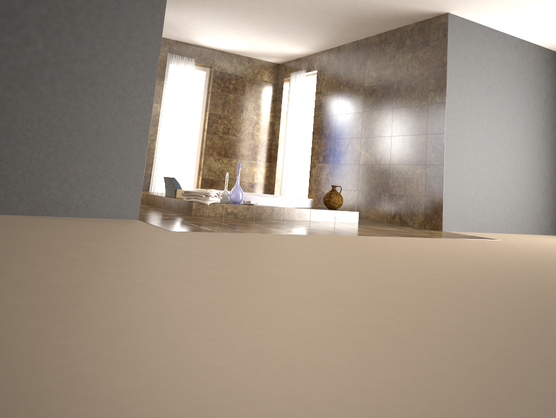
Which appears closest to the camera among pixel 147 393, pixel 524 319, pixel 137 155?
pixel 147 393

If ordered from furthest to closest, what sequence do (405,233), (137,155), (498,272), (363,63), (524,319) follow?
(363,63) → (405,233) → (137,155) → (498,272) → (524,319)

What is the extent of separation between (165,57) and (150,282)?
6.68m

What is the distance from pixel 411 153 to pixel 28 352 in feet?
18.1

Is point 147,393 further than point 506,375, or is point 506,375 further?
point 506,375

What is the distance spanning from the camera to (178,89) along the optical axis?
7874 millimetres

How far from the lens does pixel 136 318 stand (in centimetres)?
131

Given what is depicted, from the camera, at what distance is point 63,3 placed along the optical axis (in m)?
3.47

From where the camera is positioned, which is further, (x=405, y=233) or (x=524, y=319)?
(x=405, y=233)

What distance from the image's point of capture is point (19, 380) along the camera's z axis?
897 millimetres

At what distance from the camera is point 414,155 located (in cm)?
603

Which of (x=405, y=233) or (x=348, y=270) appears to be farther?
(x=405, y=233)

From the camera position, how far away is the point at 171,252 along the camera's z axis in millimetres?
2412

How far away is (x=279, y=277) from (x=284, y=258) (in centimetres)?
50

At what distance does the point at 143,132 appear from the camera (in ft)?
12.7

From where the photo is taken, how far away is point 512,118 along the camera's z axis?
6257 mm

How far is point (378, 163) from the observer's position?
21.5ft

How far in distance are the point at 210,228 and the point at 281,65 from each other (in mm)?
5757

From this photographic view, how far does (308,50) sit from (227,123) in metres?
1.83

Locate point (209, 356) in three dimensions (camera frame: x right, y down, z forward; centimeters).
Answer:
(-14, 28, 109)

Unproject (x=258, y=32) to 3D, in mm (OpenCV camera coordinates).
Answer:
(-289, -2517, 6993)

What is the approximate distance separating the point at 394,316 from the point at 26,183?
9.42 ft

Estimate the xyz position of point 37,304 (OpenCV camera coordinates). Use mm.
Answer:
(-600, 229, 1356)
